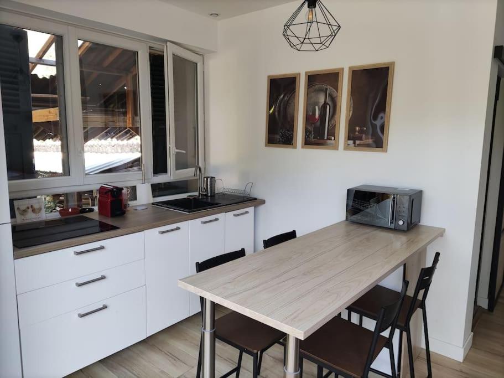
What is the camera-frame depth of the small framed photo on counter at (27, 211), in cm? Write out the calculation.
Edge pixels: (14, 211), (44, 207)
Actual size across the line of sight ≈ 20.1 cm
Size in pixels = √((44 - 14)² + (211 - 207)²) = 30 px
Focal length ≈ 370 px
Distance = focal length × actual size / size in pixels = 370 × 20.1 / 30 = 247.9 cm
